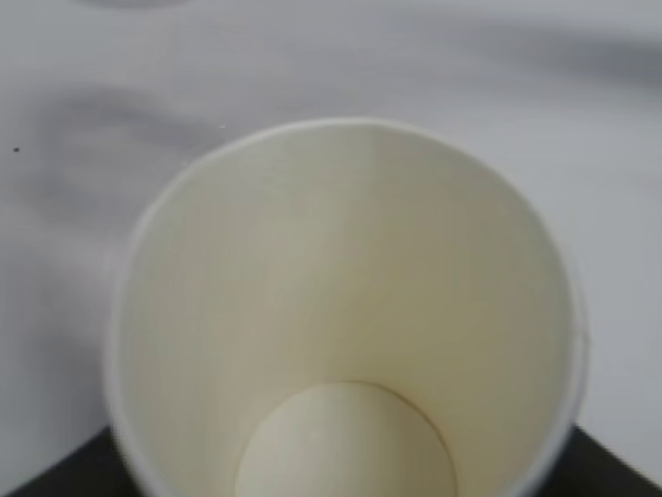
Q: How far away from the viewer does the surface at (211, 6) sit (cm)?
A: 37.9 centimeters.
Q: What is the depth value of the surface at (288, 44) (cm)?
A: 34.8 centimeters.
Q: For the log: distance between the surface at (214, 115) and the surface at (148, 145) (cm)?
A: 3.8 centimeters.
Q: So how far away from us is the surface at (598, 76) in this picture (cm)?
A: 31.8 centimeters.
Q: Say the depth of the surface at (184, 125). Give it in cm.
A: 29.8 centimeters.
